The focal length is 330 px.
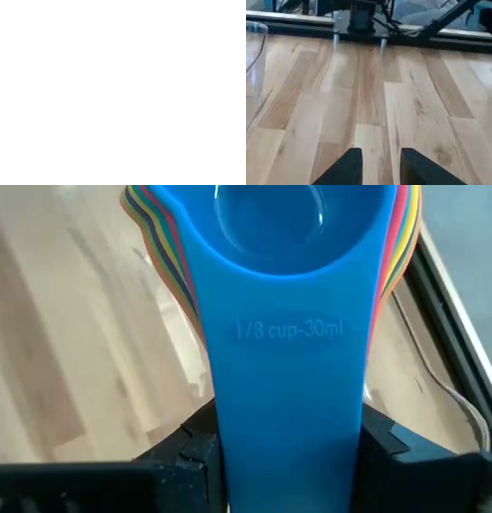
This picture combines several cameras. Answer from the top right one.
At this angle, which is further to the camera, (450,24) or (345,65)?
(450,24)

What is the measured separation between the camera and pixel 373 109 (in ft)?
1.58

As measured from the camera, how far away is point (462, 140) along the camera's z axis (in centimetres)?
43.2

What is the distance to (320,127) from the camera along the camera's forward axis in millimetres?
426

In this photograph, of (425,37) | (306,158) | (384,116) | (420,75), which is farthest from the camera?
(425,37)

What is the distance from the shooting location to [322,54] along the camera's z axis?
65.6 centimetres

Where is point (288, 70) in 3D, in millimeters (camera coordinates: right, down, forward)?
(-143, -40, 574)

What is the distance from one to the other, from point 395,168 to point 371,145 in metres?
0.05

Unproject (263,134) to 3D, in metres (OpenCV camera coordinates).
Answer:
(-0.131, 0.052, 0.396)

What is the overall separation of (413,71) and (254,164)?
37.0 cm

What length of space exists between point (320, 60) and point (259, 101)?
0.615 feet

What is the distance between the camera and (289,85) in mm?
521

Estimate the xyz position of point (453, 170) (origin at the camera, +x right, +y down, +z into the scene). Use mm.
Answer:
(96, 89, 373)

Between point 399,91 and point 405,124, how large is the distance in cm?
10.1

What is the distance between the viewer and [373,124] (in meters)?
0.45

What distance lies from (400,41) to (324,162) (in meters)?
0.45

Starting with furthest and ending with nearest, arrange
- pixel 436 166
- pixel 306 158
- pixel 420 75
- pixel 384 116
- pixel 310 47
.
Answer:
pixel 310 47 > pixel 420 75 > pixel 384 116 > pixel 306 158 > pixel 436 166

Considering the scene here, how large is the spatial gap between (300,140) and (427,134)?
6.55 inches

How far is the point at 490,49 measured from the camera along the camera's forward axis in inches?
30.27

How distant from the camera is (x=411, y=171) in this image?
89 mm

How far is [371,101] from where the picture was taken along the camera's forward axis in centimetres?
50.5

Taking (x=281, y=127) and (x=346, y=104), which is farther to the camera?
(x=346, y=104)

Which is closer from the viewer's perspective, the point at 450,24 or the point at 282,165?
the point at 282,165
